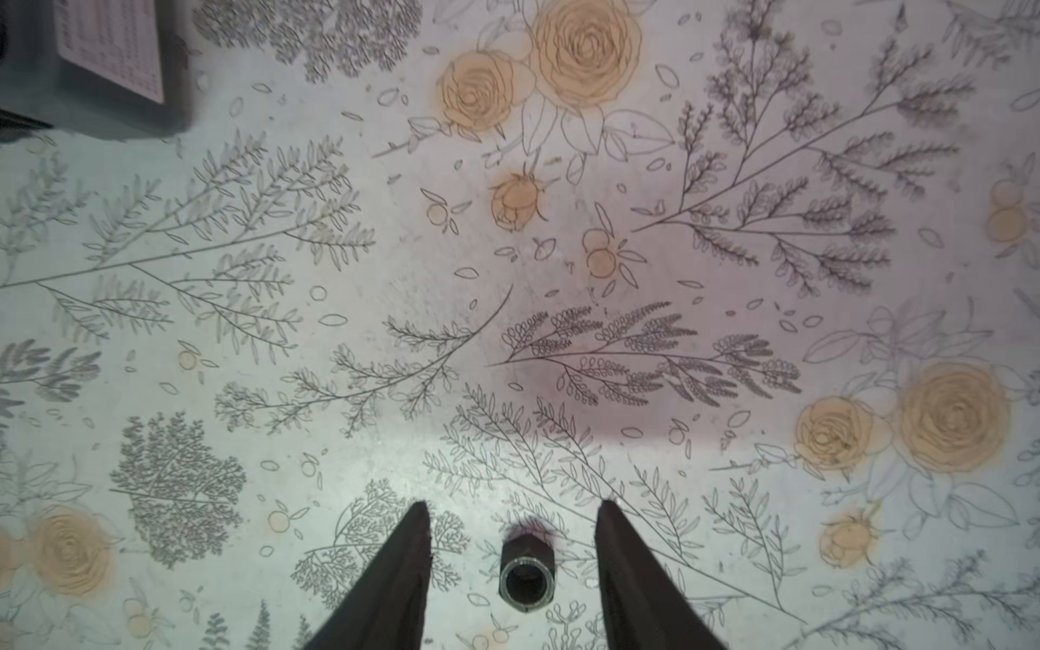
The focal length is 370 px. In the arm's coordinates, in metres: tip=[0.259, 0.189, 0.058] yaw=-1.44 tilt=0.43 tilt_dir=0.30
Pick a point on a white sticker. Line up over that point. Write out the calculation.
White sticker: pixel (106, 30)
Spot straight below the gripper: (519, 447)
Offset right in the picture ~ -0.122 m
Offset up in the picture ~ 0.130 m
Picture right, in the arm's axes = (cos(yaw), sin(yaw)) = (cos(-1.44), sin(-1.44)) = (0.130, -0.991)
Picture up, in the arm's axes = (-sin(yaw), cos(yaw)) = (0.991, 0.130)
Move = offset right * picture right + offset up * picture up = -0.122 * (0.130, -0.991) + 0.130 * (0.991, 0.130) = (0.113, 0.138) m
New position = tip + move = (0.259, 0.189) + (0.113, 0.138) = (0.372, 0.327) m
Distance to move = sqrt(0.113**2 + 0.138**2) = 0.178 m
Lined up to begin with (within 0.02 m)? 0.178 >= 0.02, so no
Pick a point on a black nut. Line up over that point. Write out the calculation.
Black nut: pixel (525, 578)
Spot straight below the gripper: (519, 447)
Offset right in the picture ~ 0.002 m
Offset up in the picture ~ -0.047 m
Picture right, in the arm's axes = (cos(yaw), sin(yaw)) = (cos(-1.44), sin(-1.44)) = (0.130, -0.991)
Picture up, in the arm's axes = (-sin(yaw), cos(yaw)) = (0.991, 0.130)
Move = offset right * picture right + offset up * picture up = 0.002 * (0.130, -0.991) + (-0.047) * (0.991, 0.130) = (-0.046, -0.008) m
New position = tip + move = (0.259, 0.189) + (-0.046, -0.008) = (0.213, 0.181) m
Distance to move = sqrt((-0.046)**2 + (-0.008)**2) = 0.047 m
Lined up to begin with (within 0.02 m)? 0.047 >= 0.02, so no
